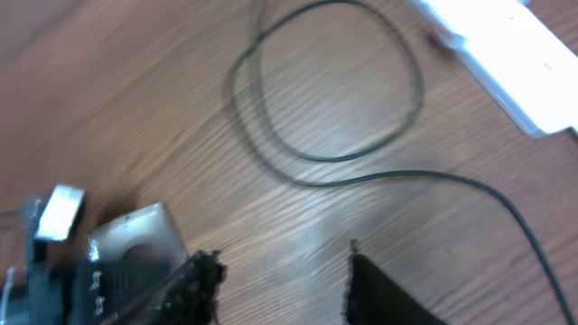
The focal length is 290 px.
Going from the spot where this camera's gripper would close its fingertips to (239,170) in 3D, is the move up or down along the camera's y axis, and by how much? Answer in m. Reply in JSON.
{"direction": "up", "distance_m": 0.025}

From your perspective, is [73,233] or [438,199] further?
[73,233]

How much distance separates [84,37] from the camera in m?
0.404

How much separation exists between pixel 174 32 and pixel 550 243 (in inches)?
18.18

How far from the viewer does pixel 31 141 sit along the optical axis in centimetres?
39.7

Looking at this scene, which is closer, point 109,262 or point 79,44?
point 109,262

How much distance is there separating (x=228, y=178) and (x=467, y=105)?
0.259 metres

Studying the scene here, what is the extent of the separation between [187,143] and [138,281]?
0.504ft

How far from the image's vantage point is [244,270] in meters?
0.311

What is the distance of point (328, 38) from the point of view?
12.94 inches

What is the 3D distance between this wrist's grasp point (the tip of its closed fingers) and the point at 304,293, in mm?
225

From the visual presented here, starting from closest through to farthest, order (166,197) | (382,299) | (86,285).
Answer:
1. (382,299)
2. (86,285)
3. (166,197)

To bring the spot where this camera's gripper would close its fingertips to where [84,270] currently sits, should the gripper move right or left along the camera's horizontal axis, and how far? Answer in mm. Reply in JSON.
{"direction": "left", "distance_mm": 172}

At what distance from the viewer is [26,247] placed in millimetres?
241

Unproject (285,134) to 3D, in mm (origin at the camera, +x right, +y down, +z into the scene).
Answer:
(-1, -29, 323)

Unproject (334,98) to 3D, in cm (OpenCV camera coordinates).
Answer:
(5.2, -6.8, 31.8)

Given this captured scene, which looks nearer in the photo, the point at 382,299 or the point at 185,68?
the point at 382,299

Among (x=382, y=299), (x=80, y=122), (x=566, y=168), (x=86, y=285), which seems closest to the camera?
(x=382, y=299)

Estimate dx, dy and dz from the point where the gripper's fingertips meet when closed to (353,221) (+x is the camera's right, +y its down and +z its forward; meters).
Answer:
(0.068, 0.026, 0.201)

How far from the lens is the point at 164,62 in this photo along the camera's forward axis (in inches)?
14.55

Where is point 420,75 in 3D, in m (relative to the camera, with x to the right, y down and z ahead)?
(0.139, -0.089, 0.303)

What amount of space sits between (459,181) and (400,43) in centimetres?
15.5

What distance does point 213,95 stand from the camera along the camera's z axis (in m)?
0.348

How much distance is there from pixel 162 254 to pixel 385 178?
253 mm

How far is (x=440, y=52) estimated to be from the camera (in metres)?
0.301

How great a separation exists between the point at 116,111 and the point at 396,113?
0.339m

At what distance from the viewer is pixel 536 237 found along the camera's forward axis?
0.262 meters
